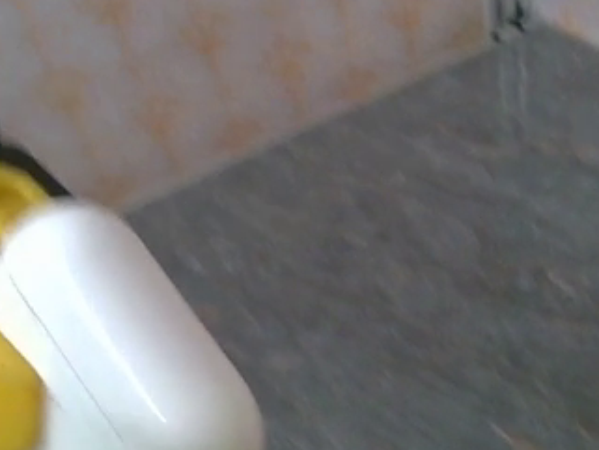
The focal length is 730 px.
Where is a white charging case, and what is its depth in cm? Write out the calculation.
Pixel: (152, 447)
Endpoints: (43, 419), (195, 317)
Span in the image = √((195 - 43)² + (419 - 317)²) = 183 px
True span ≈ 3.0 cm
Distance = focal length × true span / span in the image = 730 × 3.0 / 183 = 12.0 cm
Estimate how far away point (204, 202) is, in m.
0.644
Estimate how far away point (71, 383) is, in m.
0.120
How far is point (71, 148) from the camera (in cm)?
70.4
